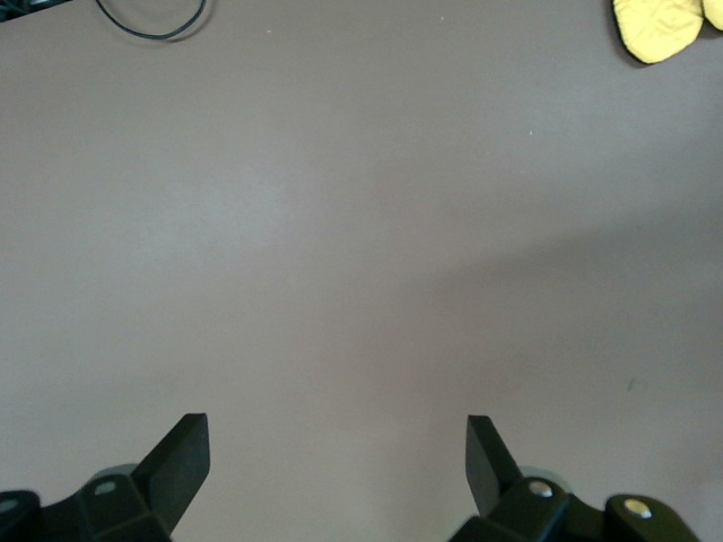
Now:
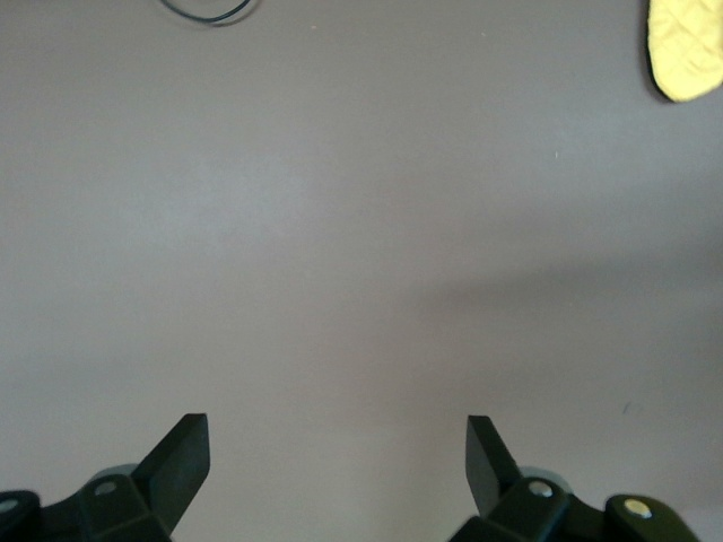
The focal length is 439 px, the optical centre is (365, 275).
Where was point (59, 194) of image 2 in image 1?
[39, 227]
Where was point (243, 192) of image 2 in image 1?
[218, 205]
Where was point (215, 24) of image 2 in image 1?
[170, 40]
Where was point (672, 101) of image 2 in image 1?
[646, 64]
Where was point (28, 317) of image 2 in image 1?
[24, 350]
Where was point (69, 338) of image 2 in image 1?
[66, 366]
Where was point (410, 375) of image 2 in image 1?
[405, 372]
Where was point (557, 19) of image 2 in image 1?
out of view
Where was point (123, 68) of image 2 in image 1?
[86, 94]
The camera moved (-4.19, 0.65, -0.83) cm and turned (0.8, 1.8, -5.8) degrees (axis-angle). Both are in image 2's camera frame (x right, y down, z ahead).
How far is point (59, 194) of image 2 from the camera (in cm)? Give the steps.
In image 1: (39, 227)
Lens distortion: small
With the camera's turn undone = (39, 227) rotated by (-0.8, -1.8, 5.8) degrees = (24, 198)
Parallax in x = 24 - 59 = -35 px
Pixels from centre = 24 - 365 = -341 px
Depth = (focal length × move right - pixels from centre × move ahead) / parallax = (439 × (-4.19) - (-341) × (-0.83)) / (-35) = (-1839.41 - 283.03) / (-35) = -2122.44 / (-35) = 60.6 cm
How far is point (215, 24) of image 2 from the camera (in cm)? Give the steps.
In image 1: (170, 40)
Lens distortion: small
With the camera's turn undone = (170, 40) rotated by (-0.8, -1.8, 5.8) degrees = (180, 25)
Parallax in x = 180 - 215 = -35 px
Pixels from centre = 180 - 365 = -185 px
Depth = (focal length × move right - pixels from centre × move ahead) / parallax = (439 × (-4.19) - (-185) × (-0.83)) / (-35) = (-1839.41 - 153.55) / (-35) = -1992.96 / (-35) = 56.9 cm
